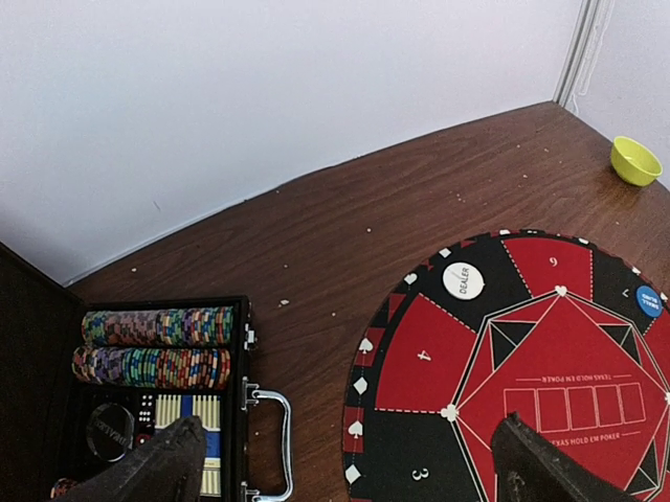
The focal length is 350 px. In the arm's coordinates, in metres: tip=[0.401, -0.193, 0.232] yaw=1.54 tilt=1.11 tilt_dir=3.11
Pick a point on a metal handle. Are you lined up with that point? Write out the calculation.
Metal handle: pixel (259, 394)
Spot straight below the gripper: (355, 480)
Error right in the picture ≈ -0.084 m
Error up in the picture ≈ 0.072 m
Picture right, in the arm's axes = (cos(yaw), sin(yaw)) = (cos(1.54), sin(1.54)) = (0.031, 1.000)
Picture up, in the arm's axes = (-sin(yaw), cos(yaw)) = (-1.000, 0.031)
Move = error right × picture right + error up × picture up = -0.084 × (0.031, 1.000) + 0.072 × (-1.000, 0.031) = (-0.075, -0.082) m
New position = tip + move = (0.401, -0.193) + (-0.075, -0.082) = (0.326, -0.275) m
Length of the move = √((-0.075)² + (-0.082)²) = 0.111 m
Lined up (within 0.02 m)? 0.111 ≥ 0.02, so no
